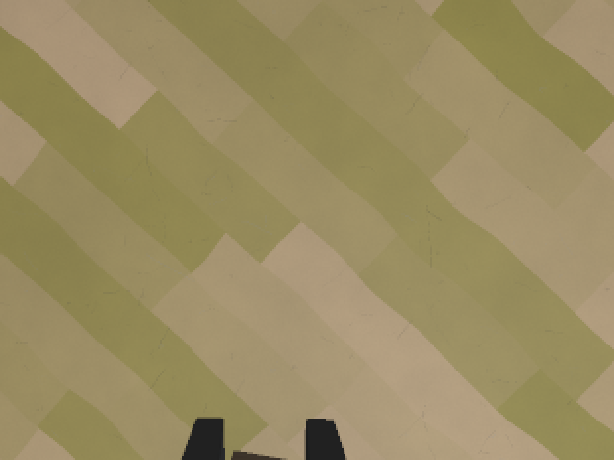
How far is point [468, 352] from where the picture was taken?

29.4 cm

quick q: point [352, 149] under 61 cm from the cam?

yes

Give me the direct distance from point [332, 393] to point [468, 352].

5.7 cm

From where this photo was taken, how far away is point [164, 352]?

29.8 cm

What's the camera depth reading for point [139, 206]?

29.4 cm

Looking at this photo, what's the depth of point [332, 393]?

29.6 cm

